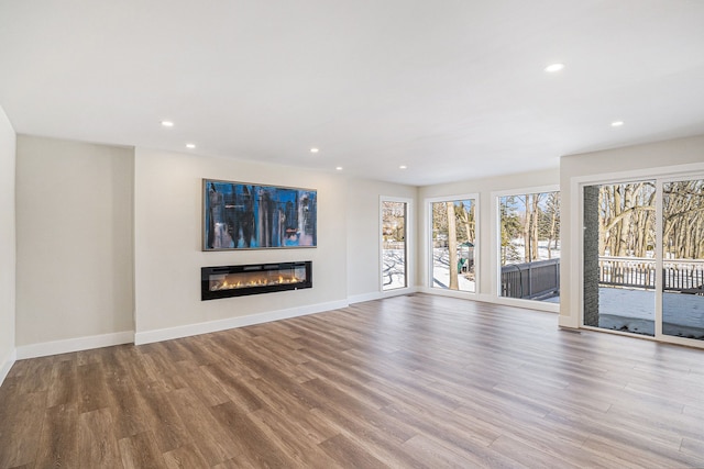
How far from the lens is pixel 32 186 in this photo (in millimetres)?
3949

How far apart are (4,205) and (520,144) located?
229 inches

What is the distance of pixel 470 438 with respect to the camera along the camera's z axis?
2289 millimetres

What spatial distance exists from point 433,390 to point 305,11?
3002mm

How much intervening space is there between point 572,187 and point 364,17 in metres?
4.55

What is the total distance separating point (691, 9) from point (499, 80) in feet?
3.40

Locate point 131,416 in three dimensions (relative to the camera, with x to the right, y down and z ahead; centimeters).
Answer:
(-171, 142, 263)

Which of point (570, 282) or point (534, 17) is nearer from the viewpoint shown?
point (534, 17)

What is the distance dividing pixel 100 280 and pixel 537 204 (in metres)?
7.15

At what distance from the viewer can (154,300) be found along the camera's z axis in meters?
4.53

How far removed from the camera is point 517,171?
21.0 feet

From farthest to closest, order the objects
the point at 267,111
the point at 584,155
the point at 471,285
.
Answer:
the point at 471,285, the point at 584,155, the point at 267,111

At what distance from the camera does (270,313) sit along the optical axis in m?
5.56

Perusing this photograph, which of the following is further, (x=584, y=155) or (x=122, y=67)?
(x=584, y=155)

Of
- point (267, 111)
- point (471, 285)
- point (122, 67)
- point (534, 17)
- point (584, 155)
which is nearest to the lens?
point (534, 17)

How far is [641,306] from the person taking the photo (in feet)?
15.3

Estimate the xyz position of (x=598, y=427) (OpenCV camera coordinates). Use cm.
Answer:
(175, 138, 241)

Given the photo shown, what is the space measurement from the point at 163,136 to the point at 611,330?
6424mm

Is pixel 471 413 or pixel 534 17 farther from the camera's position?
pixel 471 413

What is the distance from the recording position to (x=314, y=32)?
1.96 m

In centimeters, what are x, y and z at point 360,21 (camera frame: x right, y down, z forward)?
(5, -117, 185)

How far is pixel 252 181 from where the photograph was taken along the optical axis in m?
5.38

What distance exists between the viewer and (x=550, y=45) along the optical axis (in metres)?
2.09
